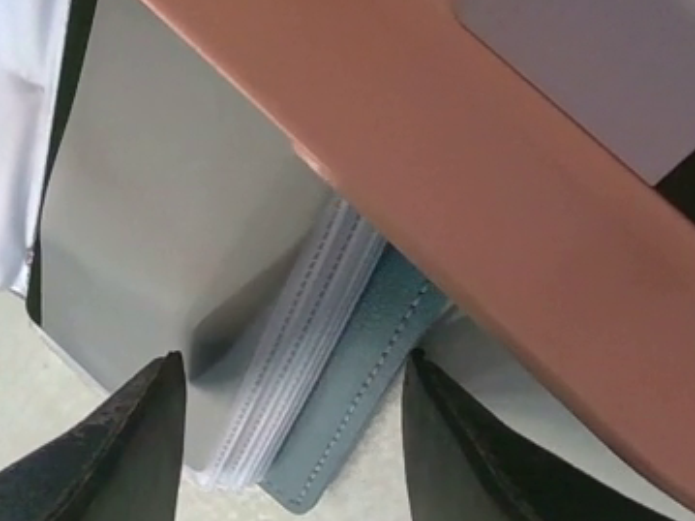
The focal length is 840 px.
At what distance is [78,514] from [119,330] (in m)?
0.082

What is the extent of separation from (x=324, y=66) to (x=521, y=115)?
0.029 m

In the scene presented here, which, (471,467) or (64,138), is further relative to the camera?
(64,138)

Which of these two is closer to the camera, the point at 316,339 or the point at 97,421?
the point at 97,421

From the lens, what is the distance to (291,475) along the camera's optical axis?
167mm

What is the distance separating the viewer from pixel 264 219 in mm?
129

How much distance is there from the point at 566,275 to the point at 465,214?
1.4cm

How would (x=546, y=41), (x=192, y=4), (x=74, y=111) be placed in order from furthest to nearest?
(x=74, y=111) > (x=546, y=41) > (x=192, y=4)

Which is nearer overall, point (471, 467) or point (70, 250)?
point (471, 467)

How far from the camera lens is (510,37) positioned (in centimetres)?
10.8

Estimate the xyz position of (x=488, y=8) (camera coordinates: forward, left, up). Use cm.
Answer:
(10.8, -1.8, 3.2)

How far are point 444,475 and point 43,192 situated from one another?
3.51 inches

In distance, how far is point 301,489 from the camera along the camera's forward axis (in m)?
0.171

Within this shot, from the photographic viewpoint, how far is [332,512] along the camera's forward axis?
7.16 inches

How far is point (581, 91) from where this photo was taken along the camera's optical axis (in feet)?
0.353

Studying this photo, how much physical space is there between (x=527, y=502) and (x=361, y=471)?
90 mm

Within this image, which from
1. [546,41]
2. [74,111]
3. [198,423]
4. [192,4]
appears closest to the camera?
[192,4]

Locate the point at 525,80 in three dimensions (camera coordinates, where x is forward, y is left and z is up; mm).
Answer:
(110, -23, 23)

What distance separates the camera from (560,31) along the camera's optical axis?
0.105 metres

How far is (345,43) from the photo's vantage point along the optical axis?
0.314ft

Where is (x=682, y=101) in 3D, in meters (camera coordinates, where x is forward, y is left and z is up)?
(0.103, -0.040, 0.019)

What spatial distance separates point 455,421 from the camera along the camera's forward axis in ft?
0.361

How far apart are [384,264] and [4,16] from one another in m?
0.074
